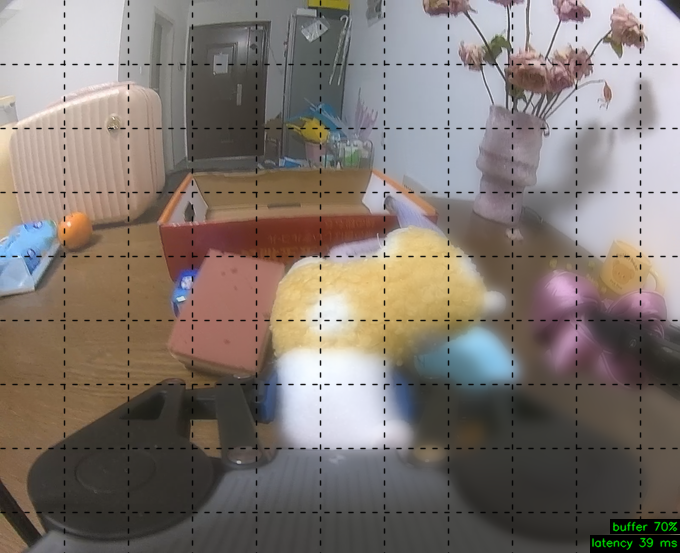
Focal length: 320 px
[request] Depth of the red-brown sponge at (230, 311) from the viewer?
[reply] 0.231m.
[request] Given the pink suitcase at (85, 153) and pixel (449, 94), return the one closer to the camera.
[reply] The pink suitcase at (85, 153).
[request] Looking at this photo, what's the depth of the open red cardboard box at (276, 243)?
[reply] 0.337m.
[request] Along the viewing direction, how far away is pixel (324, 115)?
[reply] 2.266m.
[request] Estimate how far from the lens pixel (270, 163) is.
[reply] 3.077m.
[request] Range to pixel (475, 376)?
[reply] 0.207m.
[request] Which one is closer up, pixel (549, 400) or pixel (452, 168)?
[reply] Pixel (549, 400).
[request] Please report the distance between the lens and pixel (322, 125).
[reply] 2.383m.
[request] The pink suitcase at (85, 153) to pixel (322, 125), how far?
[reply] 2.319m.
